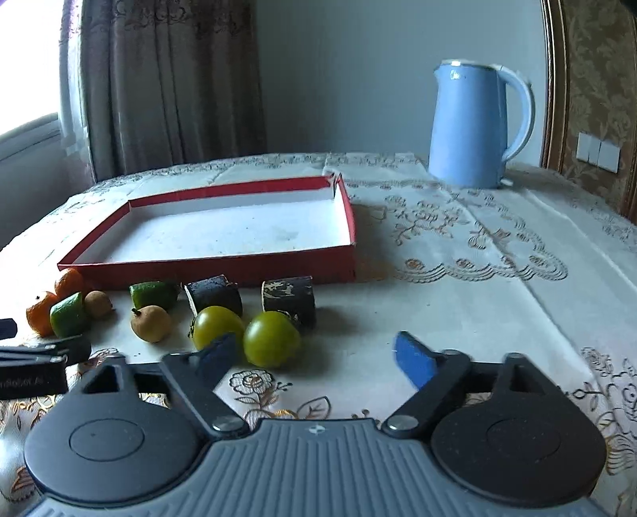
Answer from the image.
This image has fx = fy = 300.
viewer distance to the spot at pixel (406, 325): 0.204 m
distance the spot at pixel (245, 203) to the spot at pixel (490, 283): 0.317 m
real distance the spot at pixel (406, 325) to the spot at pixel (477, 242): 0.162 m
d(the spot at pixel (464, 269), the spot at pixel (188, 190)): 0.365 m
